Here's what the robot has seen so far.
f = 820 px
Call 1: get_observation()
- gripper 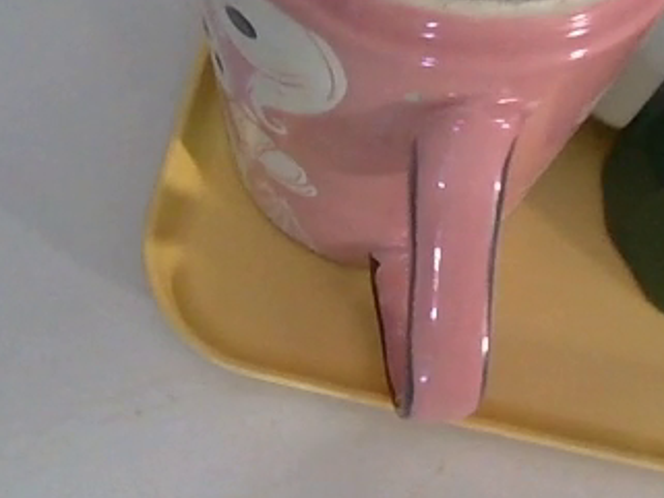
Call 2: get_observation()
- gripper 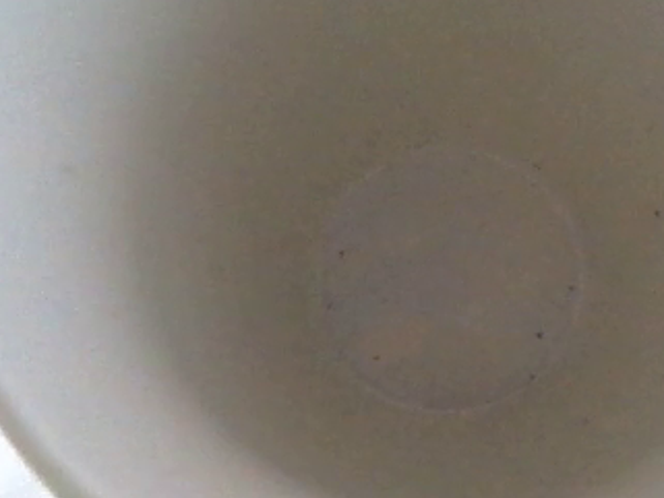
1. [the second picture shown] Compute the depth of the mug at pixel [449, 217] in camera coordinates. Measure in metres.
0.136
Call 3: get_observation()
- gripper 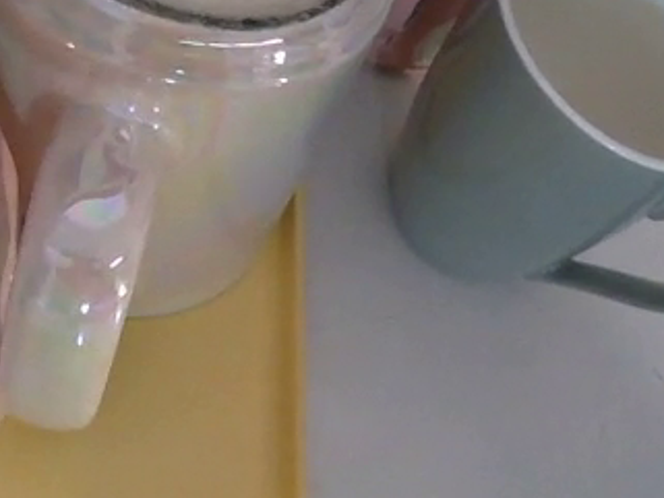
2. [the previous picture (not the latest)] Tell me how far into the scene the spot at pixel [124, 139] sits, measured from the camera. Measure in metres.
0.081
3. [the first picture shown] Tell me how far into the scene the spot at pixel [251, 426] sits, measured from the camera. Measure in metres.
0.210
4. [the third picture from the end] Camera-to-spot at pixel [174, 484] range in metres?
0.206
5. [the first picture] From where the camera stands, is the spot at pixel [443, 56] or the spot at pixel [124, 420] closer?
spot at pixel [443, 56]
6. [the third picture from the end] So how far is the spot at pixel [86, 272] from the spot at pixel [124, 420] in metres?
0.040
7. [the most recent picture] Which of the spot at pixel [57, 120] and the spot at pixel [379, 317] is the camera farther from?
spot at pixel [379, 317]
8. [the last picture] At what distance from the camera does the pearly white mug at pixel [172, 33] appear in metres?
0.141
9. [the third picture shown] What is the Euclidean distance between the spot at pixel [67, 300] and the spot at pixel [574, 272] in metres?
0.171
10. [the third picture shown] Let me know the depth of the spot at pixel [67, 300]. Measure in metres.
0.144
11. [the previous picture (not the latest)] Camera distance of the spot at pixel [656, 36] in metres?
0.090
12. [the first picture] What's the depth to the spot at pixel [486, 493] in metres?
0.206
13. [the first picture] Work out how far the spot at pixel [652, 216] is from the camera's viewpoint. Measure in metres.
0.199
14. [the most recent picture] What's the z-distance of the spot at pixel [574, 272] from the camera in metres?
0.261
